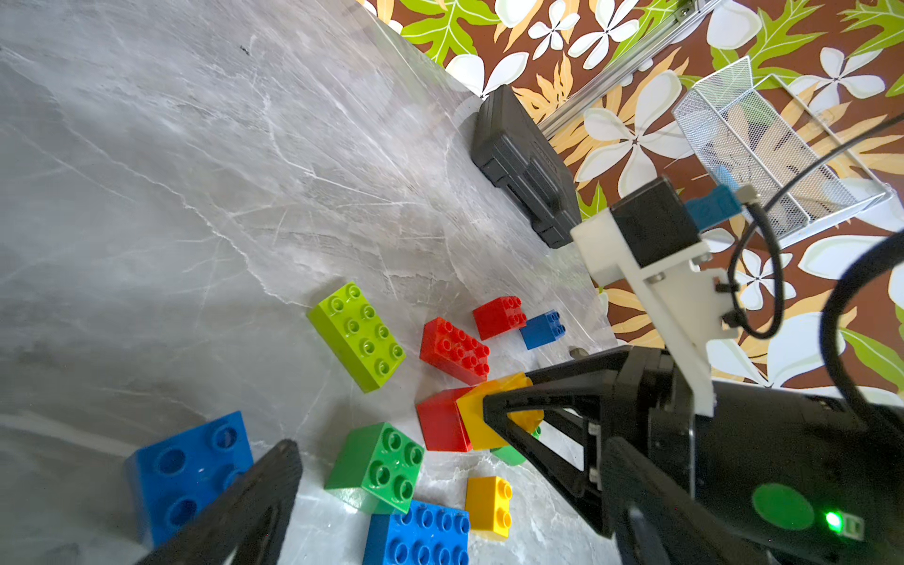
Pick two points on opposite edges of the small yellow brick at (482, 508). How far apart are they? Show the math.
Physical size ≈ 3.3 cm
Endpoints: (465, 508), (509, 509)
Size in the image = √((509 − 465)² + (509 − 508)²) = 44 px
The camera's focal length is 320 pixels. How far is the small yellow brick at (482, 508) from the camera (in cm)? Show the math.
Distance = focal length × physical size / size in the image = 320 × 3.3 / 44 = 24.0 cm
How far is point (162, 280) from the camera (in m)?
0.158
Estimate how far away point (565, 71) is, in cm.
69.0
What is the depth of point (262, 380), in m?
0.173
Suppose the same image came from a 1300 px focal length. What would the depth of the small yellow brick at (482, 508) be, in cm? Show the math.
Distance = focal length × physical size / size in the image = 1300 × 3.3 / 44 = 97.5 cm
